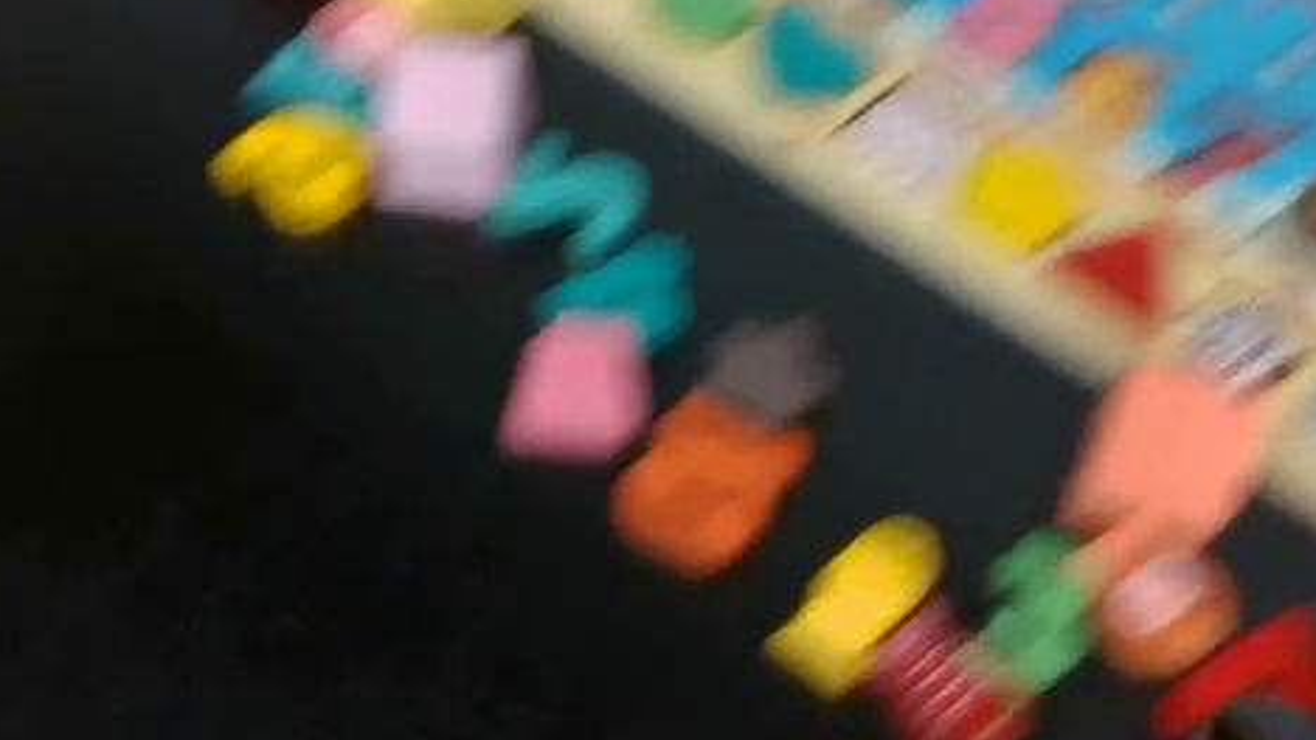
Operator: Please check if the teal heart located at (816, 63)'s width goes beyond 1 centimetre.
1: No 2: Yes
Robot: 2
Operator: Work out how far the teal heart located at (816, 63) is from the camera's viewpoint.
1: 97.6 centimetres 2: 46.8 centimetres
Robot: 2
